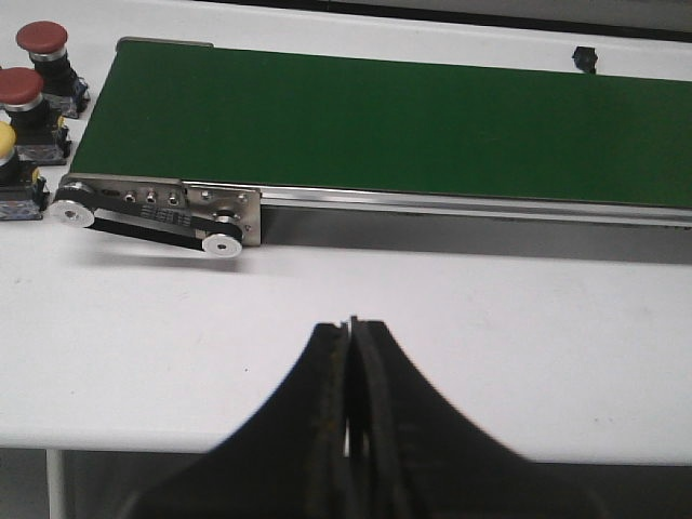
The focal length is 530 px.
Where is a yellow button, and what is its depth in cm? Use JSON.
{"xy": [8, 137], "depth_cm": 36.5}
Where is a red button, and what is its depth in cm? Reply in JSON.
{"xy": [39, 37], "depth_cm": 42.8}
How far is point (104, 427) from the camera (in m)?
0.331
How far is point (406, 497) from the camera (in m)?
0.064
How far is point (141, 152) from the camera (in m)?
0.373
